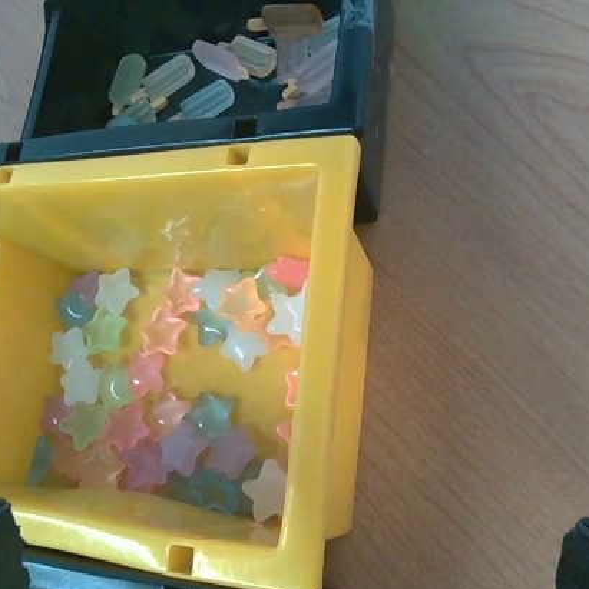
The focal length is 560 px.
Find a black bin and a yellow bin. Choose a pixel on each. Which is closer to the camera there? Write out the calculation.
Black bin: pixel (92, 35), depth ≈ 27.5 cm
Yellow bin: pixel (225, 207), depth ≈ 18.3 cm
Depths: 18.3 < 27.5
Closer to the camera: yellow bin
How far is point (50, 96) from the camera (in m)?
0.253
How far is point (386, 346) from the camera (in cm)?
21.6
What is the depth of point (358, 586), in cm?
19.7
